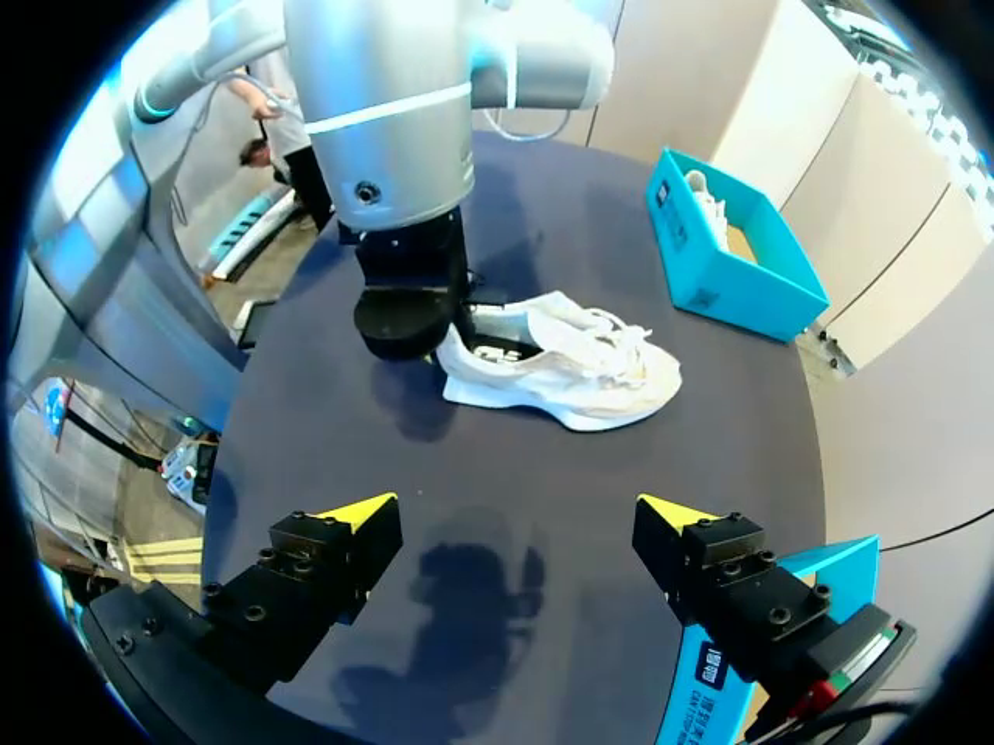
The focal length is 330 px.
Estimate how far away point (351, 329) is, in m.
0.408
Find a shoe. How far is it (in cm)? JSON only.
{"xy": [561, 357], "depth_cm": 30.4}
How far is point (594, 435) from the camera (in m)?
0.381
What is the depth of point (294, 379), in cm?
36.7
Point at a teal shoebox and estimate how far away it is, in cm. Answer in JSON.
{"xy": [771, 295], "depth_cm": 40.5}
